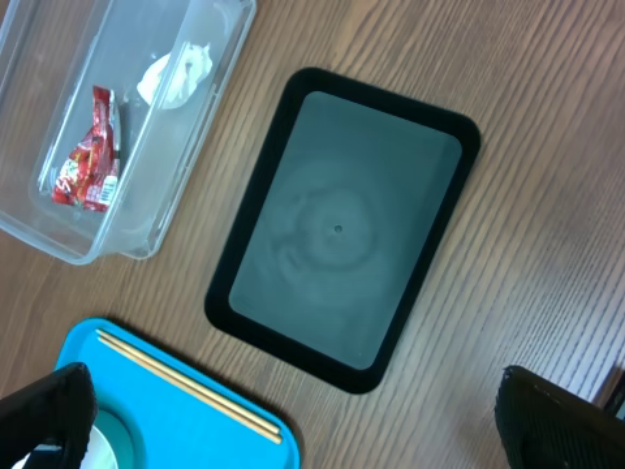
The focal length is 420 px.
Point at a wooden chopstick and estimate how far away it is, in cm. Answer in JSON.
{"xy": [199, 391], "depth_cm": 46.0}
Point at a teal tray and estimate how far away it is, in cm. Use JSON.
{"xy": [185, 435], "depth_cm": 47.1}
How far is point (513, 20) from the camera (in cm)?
39.1
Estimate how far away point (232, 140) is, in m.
0.458
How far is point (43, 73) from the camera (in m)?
0.452
